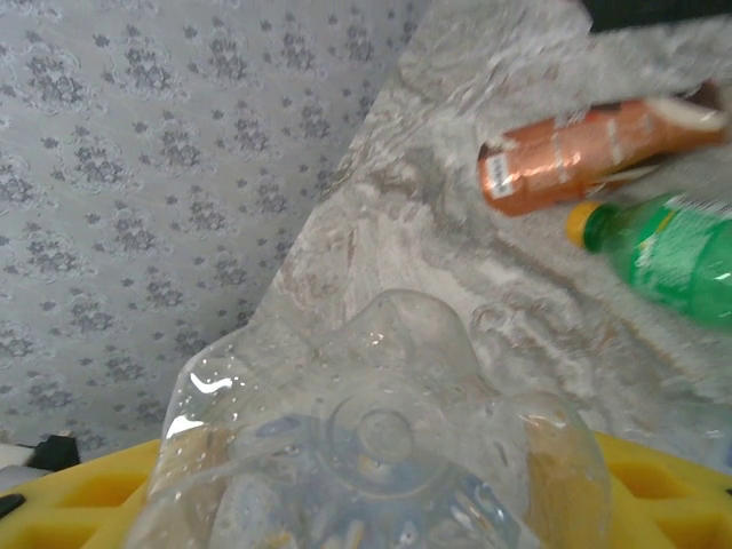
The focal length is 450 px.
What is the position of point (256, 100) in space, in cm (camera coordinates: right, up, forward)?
(-13.4, 21.2, 53.8)

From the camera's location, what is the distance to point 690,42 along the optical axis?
294 mm

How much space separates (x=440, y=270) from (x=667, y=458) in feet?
1.023

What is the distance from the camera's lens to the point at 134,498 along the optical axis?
0.209 feet

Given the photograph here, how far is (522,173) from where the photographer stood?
284 mm

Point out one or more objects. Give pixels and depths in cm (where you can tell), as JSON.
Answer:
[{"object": "crumpled clear bottle", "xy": [379, 434]}, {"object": "green bottle", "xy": [675, 257], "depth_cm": 20.4}, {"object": "worktop", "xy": [389, 229], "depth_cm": 44.9}, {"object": "brown bottle", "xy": [595, 154], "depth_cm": 26.2}]

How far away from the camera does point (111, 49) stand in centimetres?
44.6

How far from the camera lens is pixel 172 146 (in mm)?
509

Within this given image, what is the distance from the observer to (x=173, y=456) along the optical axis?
74 millimetres

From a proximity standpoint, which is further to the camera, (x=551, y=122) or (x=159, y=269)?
(x=159, y=269)

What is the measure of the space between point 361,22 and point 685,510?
0.621m

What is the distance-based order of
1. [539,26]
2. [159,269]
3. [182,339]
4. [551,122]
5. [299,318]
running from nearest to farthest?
[551,122] < [539,26] < [299,318] < [159,269] < [182,339]

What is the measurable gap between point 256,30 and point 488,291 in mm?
402

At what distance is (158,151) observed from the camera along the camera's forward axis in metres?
0.505

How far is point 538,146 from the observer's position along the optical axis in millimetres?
279

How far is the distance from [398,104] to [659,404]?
1.320 feet

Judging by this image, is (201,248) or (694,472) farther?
(201,248)

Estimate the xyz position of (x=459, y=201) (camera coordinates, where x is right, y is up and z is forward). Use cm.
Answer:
(8.1, 6.4, 39.4)
